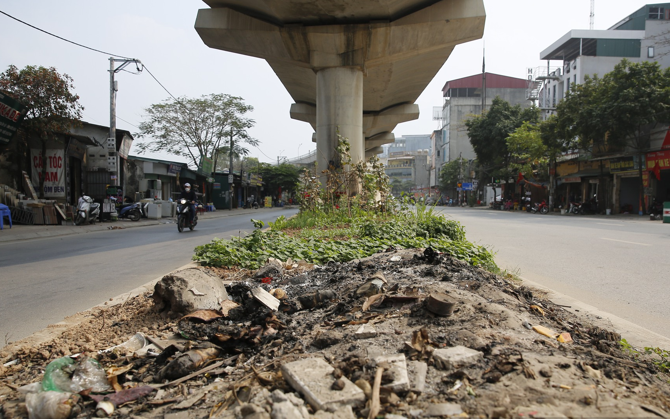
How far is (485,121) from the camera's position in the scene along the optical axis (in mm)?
43469

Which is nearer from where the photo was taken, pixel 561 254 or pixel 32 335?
pixel 32 335

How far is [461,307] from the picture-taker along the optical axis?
262cm

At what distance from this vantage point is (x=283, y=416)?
1550 mm

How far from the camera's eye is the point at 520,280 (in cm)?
491

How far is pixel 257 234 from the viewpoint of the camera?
587 centimetres

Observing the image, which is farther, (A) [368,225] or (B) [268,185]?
(B) [268,185]

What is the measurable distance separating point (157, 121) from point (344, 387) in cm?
3777

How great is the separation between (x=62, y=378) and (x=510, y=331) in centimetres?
242

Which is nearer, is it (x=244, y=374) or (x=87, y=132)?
(x=244, y=374)

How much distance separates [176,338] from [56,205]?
51.7 ft

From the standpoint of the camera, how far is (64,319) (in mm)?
3477

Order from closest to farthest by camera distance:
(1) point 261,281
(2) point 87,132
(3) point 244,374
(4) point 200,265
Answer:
1. (3) point 244,374
2. (1) point 261,281
3. (4) point 200,265
4. (2) point 87,132

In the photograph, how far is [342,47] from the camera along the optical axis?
39.8 ft

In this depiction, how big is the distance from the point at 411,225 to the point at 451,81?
229 ft

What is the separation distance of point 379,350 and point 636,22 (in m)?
57.1

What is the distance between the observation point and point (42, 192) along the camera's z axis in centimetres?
1764

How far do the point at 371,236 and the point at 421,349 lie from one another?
14.3 ft

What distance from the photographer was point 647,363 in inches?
89.6

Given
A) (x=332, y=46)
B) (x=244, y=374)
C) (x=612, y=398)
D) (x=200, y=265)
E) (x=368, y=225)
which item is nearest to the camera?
(x=612, y=398)

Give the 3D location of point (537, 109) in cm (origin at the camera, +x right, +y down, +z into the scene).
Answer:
(2068, -1023, 4222)

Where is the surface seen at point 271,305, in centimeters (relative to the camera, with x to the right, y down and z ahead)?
(-47, 71, 305)

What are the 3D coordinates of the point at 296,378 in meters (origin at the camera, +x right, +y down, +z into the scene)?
(-0.16, 0.72, 1.76)
